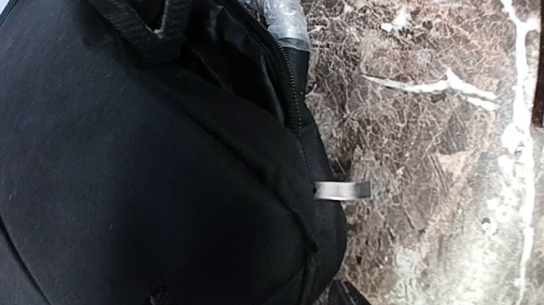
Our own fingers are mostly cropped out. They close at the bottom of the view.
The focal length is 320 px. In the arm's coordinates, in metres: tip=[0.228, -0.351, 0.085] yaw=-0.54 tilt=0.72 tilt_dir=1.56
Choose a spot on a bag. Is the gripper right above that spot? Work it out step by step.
Bag: at (138, 215)
Going straight down, the gripper lands at: (272, 286)
Gap right in the picture ≈ -0.046 m
Gap up in the picture ≈ 0.027 m
Picture right, in the arm's axes = (cos(yaw), sin(yaw)) = (cos(-0.54), sin(-0.54)) = (0.858, -0.514)
Picture up, in the arm's axes = (-sin(yaw), cos(yaw)) = (0.514, 0.858)
Move = gap right × picture right + gap up × picture up = -0.046 × (0.858, -0.514) + 0.027 × (0.514, 0.858) = (-0.026, 0.047) m
New position = tip + move = (0.228, -0.351) + (-0.026, 0.047) = (0.202, -0.304) m
Distance to move = √((-0.026)² + 0.047²) = 0.054 m
Lined up (within 0.02 m)? 0.054 ≥ 0.02, so no
